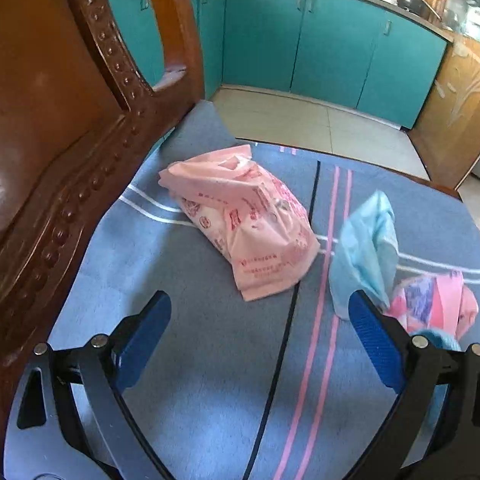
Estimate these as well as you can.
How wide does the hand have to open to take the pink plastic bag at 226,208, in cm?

6.3

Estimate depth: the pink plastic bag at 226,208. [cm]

15.2

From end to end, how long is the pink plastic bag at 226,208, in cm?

11.4

